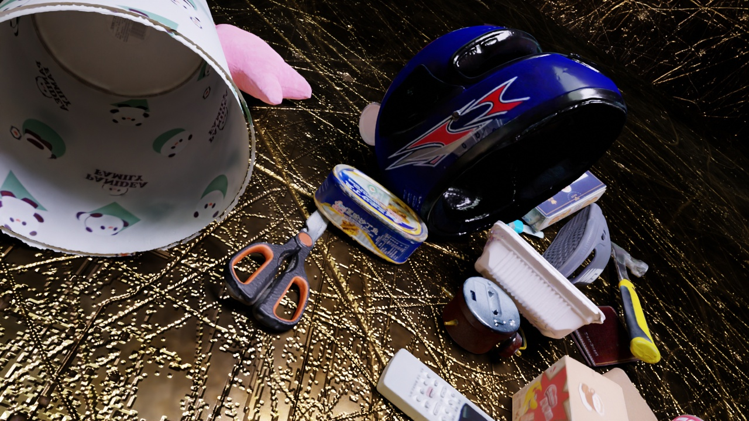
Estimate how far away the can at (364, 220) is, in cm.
67.8
